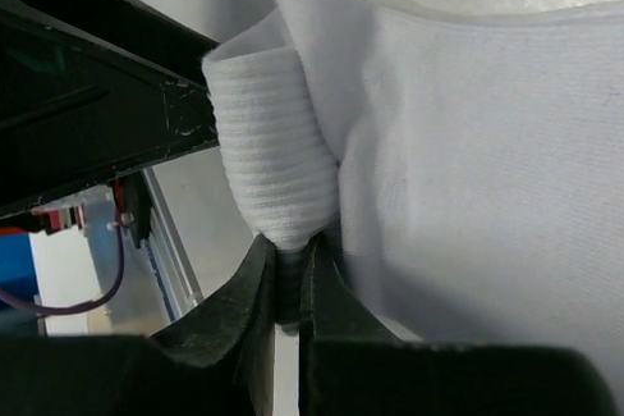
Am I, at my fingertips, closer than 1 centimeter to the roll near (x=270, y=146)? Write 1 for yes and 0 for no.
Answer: 0
